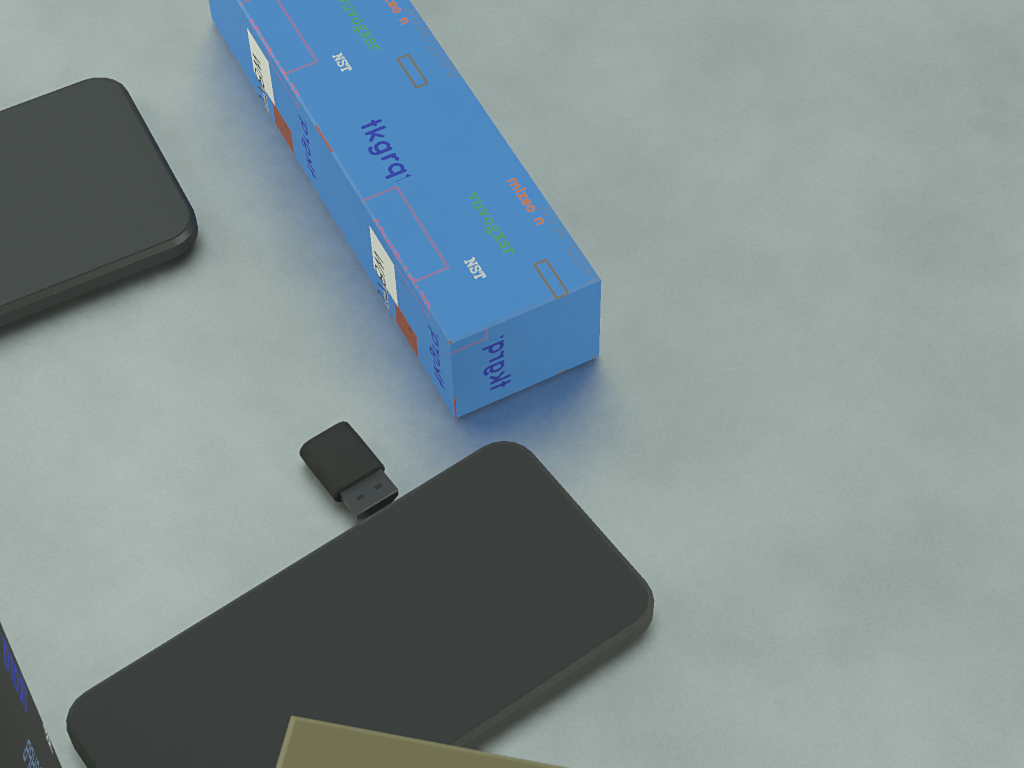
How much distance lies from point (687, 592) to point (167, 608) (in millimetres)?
143

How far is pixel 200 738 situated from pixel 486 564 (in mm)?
90

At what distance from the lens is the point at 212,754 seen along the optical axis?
57.4 cm

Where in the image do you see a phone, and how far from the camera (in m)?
(386, 629), 0.595 m

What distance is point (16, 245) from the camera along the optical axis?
67.2 cm

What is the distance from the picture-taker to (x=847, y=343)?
656 millimetres

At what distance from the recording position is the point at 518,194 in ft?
2.104

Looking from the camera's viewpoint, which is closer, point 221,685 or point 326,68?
point 221,685

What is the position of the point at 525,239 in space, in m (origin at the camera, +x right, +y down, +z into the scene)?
(0.004, -0.041, 0.632)

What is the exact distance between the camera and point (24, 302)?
2.168 ft

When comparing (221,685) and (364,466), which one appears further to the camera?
(364,466)

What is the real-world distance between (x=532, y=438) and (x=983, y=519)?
129 mm

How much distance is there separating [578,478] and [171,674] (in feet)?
0.419

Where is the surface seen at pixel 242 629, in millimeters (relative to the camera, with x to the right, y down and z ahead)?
(-72, 66, 595)

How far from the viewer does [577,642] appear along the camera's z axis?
0.592 m

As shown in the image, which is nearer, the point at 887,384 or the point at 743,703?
the point at 743,703

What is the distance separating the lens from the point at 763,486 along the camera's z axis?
0.628 meters

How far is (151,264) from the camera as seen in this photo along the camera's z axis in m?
0.674
